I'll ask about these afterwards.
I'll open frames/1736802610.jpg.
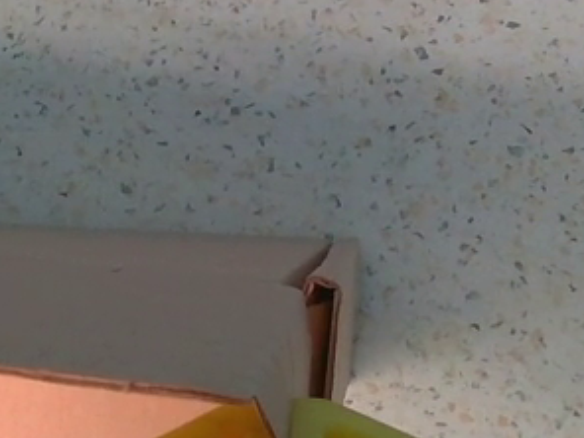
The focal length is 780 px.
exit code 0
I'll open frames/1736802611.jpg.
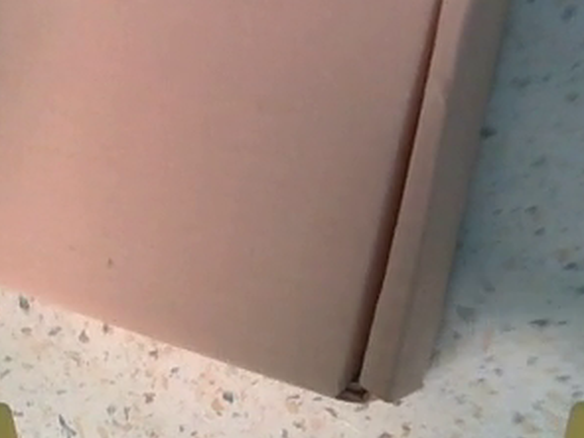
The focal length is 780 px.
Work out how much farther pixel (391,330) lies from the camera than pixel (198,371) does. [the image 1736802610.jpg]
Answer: 12.5 centimeters
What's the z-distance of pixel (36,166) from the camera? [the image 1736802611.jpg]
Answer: 15.7 centimeters
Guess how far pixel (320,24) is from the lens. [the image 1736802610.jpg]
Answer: 23.7 centimeters
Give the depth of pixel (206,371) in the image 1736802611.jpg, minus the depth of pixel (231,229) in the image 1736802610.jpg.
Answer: -4.2 centimeters
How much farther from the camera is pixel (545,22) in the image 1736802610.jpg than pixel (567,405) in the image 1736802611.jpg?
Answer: 7.0 centimeters
